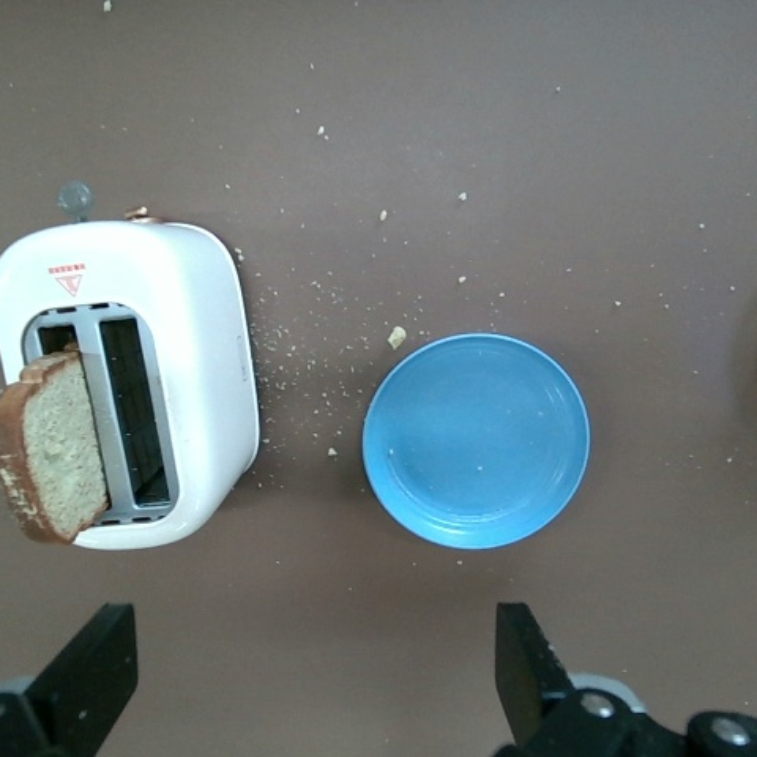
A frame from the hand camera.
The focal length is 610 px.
Input: Annotating this image, I draw a line starting at the gripper and ending at the white toaster. Does it head left or right?
Output: Left
Input: If the photo were flipped vertically, which side would the white toaster be on, right or left?
Output: Left
